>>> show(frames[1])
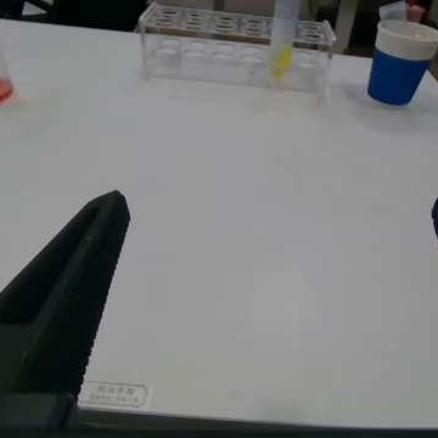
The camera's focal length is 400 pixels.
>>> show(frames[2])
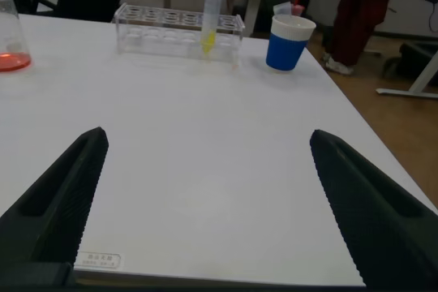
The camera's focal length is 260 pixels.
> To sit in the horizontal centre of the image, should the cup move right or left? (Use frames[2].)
Left.
